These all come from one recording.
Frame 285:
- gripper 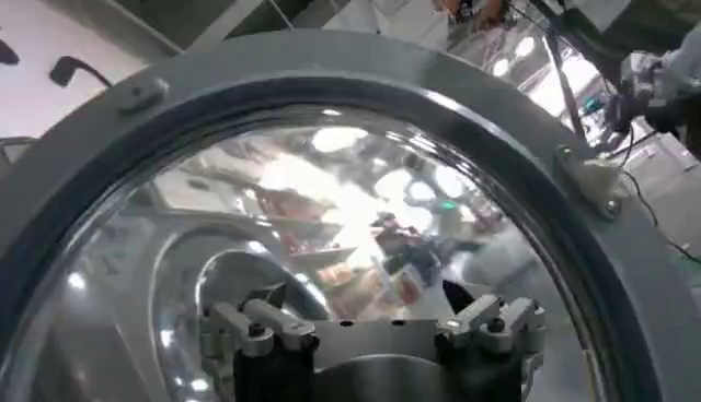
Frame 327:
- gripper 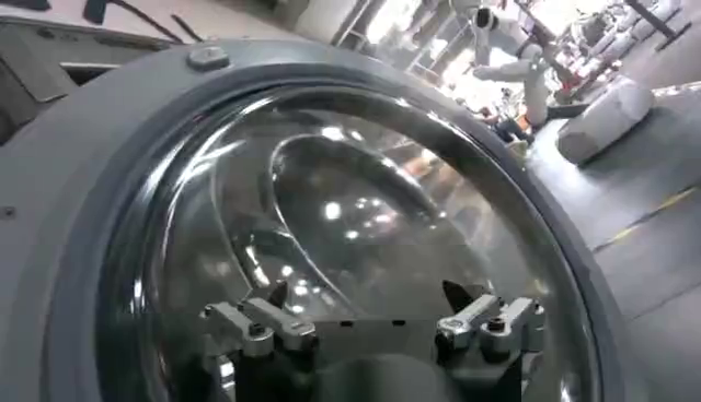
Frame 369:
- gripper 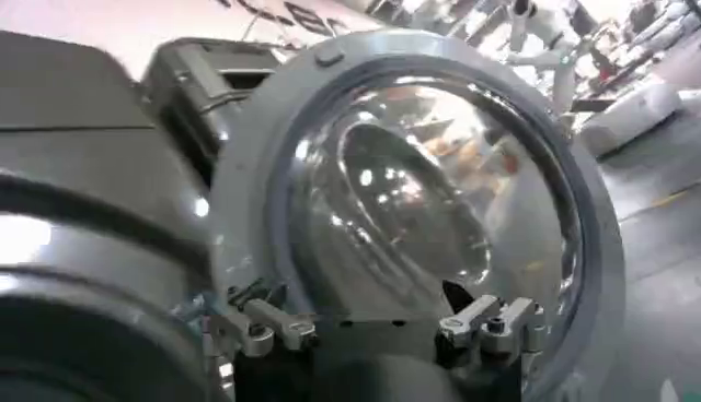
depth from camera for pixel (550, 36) 2.64 m
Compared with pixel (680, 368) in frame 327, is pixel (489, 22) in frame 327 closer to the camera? no
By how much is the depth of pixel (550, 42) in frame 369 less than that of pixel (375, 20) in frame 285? 2.54 m
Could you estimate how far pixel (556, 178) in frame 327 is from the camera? 2.89 m
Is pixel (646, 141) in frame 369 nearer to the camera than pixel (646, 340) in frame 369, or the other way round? pixel (646, 340) in frame 369
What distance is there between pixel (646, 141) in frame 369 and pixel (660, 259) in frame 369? 1.64 m
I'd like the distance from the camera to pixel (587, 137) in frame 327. 2.42 m
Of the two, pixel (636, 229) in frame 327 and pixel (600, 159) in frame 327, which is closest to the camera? pixel (636, 229) in frame 327
